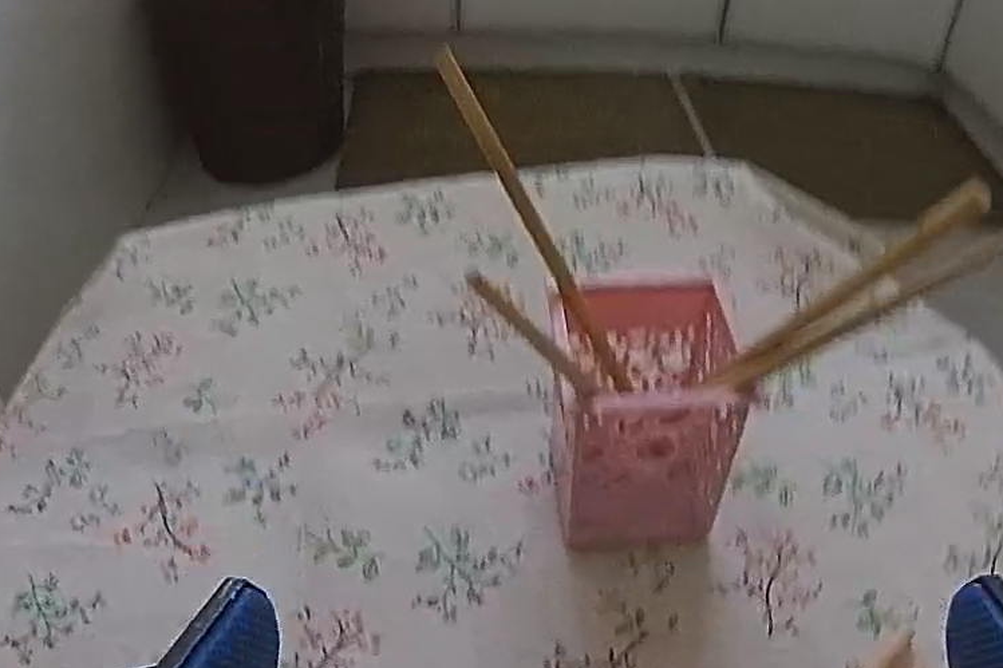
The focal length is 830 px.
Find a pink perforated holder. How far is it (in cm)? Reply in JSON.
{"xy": [648, 423], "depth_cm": 31.4}
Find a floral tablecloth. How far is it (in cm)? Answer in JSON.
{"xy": [297, 504], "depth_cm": 36.9}
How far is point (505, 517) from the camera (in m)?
0.379
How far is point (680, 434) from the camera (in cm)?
32.2
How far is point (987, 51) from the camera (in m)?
1.153
